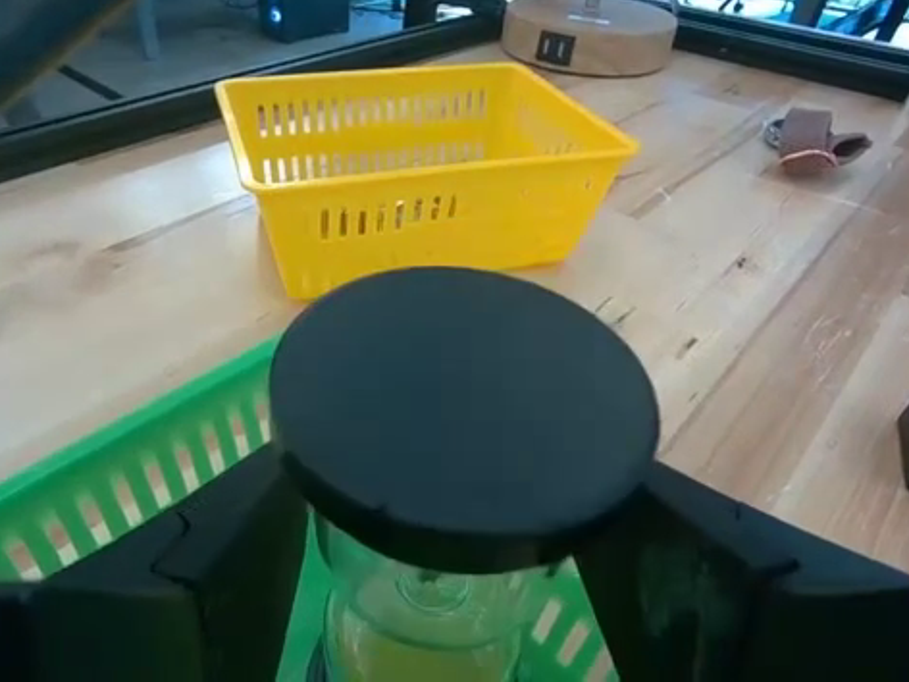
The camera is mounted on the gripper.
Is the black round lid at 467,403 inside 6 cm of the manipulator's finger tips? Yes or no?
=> Yes.
